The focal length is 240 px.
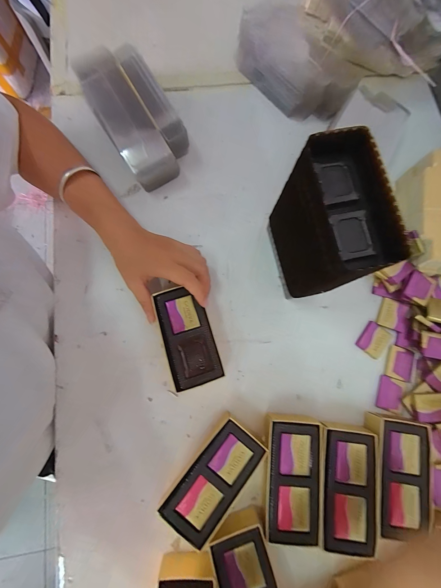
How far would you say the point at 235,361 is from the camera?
0.303m

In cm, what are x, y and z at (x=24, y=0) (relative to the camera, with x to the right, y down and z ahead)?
(-58.5, -87.6, 72.1)

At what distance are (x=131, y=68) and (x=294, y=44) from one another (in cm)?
23.4

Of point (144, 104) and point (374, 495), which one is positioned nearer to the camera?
point (374, 495)

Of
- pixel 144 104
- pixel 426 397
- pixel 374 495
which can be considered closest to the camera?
pixel 374 495

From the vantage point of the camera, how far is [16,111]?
0.899ft

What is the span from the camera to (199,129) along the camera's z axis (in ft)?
1.285

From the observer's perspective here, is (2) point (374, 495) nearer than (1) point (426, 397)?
Yes

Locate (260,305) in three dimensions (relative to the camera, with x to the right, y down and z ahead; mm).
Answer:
(54, 15, 320)

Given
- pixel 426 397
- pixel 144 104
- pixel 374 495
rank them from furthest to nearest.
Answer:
pixel 144 104
pixel 426 397
pixel 374 495

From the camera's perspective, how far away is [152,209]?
338mm

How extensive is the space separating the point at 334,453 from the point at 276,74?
519 millimetres

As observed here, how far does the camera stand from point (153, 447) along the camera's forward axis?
0.915 ft

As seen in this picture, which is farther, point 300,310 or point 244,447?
point 300,310

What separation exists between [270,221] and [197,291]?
0.442 ft

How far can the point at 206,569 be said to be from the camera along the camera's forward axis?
0.239m

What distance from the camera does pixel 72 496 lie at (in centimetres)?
26.6

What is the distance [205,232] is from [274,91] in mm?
260

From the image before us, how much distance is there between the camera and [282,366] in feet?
0.998

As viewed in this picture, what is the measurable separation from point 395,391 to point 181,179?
15.85 inches

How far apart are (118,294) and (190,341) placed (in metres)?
0.117

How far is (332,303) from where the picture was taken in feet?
1.059

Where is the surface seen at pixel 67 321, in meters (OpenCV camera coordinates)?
(-0.192, 0.035, 0.303)
